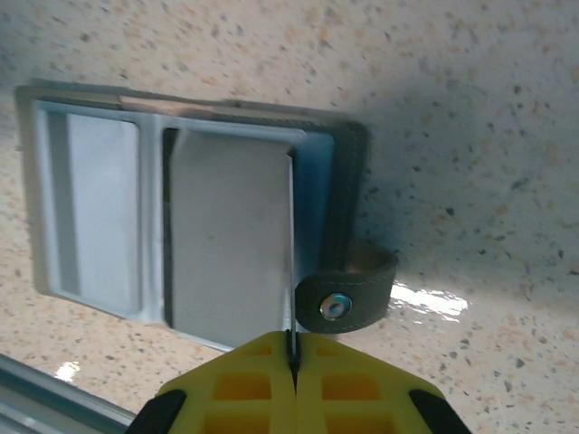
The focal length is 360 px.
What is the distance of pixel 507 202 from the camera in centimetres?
11.1

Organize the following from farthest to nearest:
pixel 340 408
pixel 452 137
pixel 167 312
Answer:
pixel 167 312, pixel 452 137, pixel 340 408

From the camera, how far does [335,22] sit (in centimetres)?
11.5

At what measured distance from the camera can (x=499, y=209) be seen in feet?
0.367

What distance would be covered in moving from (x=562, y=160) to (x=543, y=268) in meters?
0.034

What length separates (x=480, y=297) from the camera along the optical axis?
0.393ft

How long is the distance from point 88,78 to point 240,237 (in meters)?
0.099

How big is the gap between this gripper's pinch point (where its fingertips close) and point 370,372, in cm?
2.8

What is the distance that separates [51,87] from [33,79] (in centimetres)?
1.1

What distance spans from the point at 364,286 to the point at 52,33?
0.169 meters

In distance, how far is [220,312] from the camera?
144 millimetres

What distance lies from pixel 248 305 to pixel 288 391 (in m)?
0.078

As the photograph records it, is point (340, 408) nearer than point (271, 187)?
Yes

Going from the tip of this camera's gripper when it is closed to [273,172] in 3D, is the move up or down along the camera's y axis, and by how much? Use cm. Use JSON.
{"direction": "up", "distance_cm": 5.1}

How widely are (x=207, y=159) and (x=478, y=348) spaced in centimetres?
11.8

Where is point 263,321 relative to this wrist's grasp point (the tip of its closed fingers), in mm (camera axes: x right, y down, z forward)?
(-12, 5, 46)

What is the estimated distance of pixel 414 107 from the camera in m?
0.113

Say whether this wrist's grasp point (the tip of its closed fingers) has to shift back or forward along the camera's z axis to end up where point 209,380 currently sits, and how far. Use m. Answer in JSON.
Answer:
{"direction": "back", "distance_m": 0.025}

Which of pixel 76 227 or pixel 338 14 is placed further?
pixel 76 227

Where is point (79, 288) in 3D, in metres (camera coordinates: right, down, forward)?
(-0.102, 0.033, 0.170)

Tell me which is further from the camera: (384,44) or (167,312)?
(167,312)

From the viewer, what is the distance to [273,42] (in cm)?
12.3

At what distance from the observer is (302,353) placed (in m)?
0.078

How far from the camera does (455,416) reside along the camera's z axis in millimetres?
56

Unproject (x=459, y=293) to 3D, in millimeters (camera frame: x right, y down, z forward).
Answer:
(58, 25, 122)

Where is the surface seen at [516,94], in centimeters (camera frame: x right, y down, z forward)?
(6.6, -3.7, 10.3)

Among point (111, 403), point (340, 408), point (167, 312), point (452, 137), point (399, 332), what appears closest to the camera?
point (340, 408)
